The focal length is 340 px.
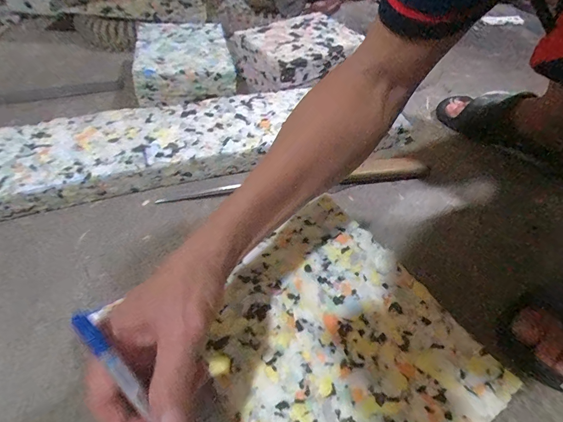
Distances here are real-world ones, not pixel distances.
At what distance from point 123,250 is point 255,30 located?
49.7 cm

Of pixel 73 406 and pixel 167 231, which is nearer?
pixel 73 406

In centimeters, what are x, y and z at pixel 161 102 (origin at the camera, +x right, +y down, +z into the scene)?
(-20.3, -18.5, 58.2)

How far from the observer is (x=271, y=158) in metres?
0.29

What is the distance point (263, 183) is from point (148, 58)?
16.72 inches

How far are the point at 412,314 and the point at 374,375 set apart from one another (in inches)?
2.97

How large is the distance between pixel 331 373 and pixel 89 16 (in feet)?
2.95

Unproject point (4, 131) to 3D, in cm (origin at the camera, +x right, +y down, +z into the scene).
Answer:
(-39.4, -11.3, 48.8)

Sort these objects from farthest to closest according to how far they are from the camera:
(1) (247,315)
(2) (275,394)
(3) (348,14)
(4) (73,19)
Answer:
(3) (348,14)
(4) (73,19)
(1) (247,315)
(2) (275,394)

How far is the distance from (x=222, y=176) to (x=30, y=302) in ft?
0.93

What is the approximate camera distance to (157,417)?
0.635 ft

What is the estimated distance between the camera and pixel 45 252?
421 mm

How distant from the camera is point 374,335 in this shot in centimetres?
32.8

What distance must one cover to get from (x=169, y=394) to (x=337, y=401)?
0.516 ft

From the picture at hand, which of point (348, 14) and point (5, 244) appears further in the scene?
point (348, 14)

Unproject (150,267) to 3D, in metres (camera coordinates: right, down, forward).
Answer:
(-0.161, 0.069, 0.422)

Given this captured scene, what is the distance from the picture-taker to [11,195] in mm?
425

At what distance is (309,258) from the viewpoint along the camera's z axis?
383 millimetres

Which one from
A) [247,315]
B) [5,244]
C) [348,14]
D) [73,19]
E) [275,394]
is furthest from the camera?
[348,14]

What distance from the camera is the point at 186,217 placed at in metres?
0.47

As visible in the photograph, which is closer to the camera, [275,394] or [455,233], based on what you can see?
[275,394]

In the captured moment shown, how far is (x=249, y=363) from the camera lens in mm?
307

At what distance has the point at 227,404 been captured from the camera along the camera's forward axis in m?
0.28
